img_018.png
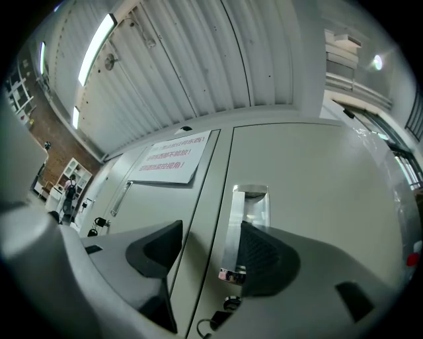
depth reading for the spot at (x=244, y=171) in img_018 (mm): 148
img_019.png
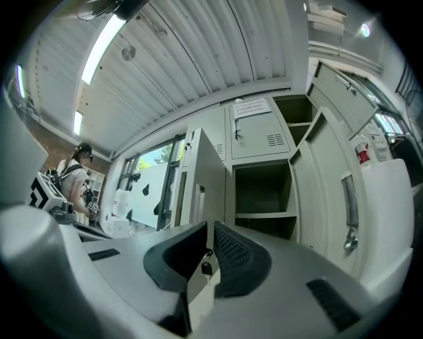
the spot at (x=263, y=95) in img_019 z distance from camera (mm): 1135
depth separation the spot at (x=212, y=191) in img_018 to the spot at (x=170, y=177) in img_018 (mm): 45
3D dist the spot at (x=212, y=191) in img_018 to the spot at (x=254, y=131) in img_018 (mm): 155
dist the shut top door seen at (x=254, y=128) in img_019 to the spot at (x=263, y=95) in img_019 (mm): 1209
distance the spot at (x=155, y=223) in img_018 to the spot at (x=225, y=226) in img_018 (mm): 118
